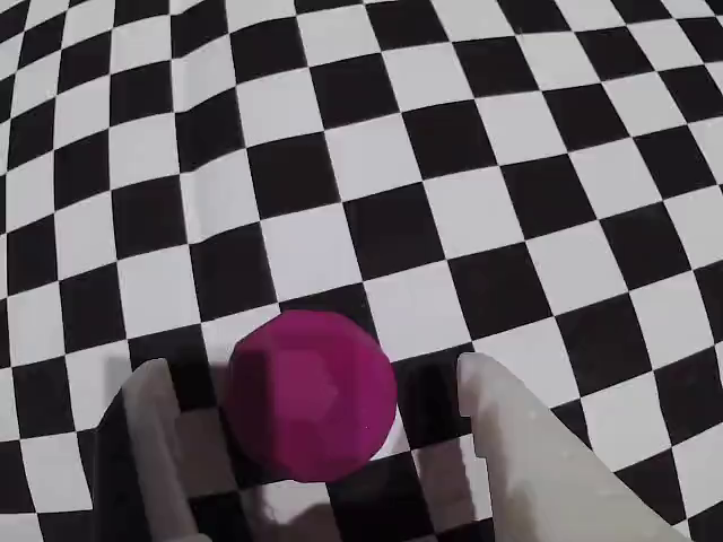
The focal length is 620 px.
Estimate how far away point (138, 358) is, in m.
0.135
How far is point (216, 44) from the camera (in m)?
0.162
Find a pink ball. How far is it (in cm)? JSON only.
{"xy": [310, 403], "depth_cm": 10.3}
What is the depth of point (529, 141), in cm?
15.5
